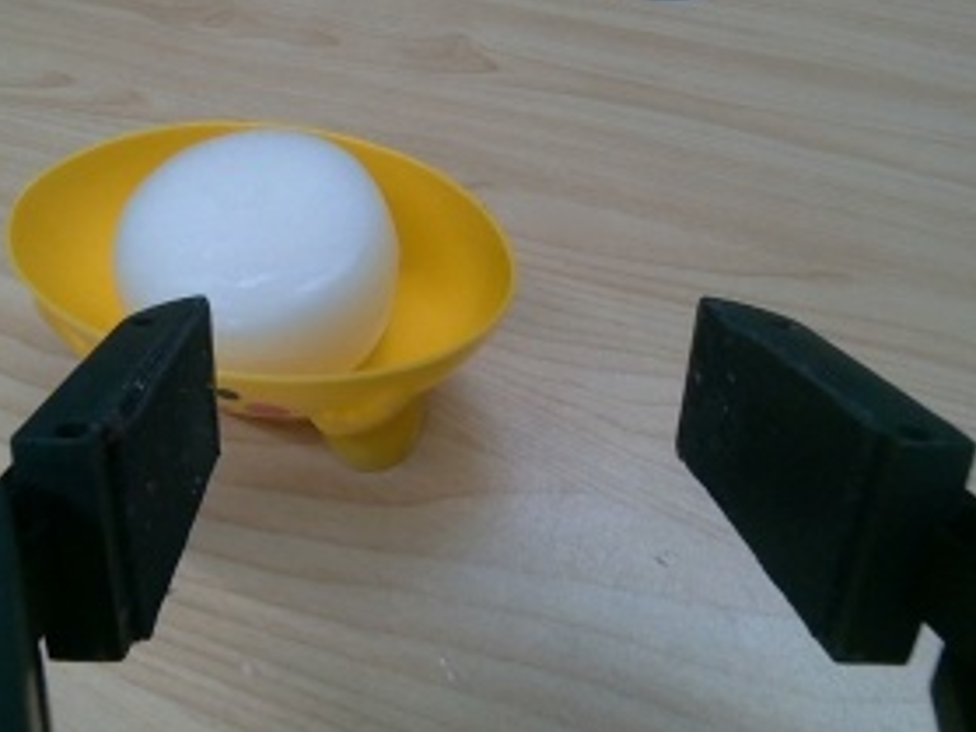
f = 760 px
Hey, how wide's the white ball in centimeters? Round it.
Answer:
6
